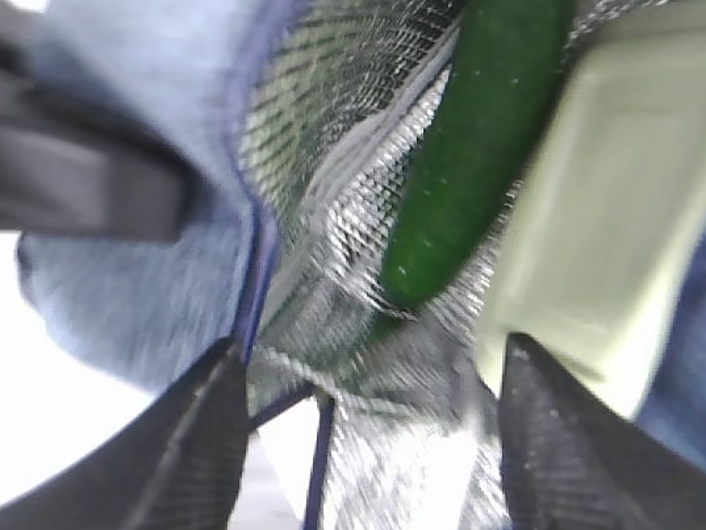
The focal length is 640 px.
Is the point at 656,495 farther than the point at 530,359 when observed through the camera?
No

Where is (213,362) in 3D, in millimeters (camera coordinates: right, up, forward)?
(-23, -16, 109)

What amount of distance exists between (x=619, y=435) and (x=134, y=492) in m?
0.060

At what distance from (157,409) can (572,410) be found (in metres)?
0.059

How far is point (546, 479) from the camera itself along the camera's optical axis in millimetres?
92

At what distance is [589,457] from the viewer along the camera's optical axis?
0.080 meters

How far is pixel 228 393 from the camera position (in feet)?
0.351

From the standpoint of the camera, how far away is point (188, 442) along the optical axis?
0.089 metres

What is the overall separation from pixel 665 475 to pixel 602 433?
1.1 centimetres

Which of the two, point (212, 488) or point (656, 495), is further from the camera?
point (212, 488)

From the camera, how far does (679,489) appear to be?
0.072 metres

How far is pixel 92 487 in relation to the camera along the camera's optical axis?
7.7 centimetres

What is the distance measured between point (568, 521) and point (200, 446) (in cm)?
5.1

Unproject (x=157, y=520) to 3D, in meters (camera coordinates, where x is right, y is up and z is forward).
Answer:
(-0.023, -0.030, 0.077)

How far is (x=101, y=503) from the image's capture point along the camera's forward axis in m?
0.072

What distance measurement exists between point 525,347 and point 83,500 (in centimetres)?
7.1

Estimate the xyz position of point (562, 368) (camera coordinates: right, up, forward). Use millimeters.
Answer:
(33, -17, 103)

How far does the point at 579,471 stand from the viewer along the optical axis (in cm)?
8.0

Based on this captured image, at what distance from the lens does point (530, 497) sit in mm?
100

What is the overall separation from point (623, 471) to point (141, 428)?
0.204ft
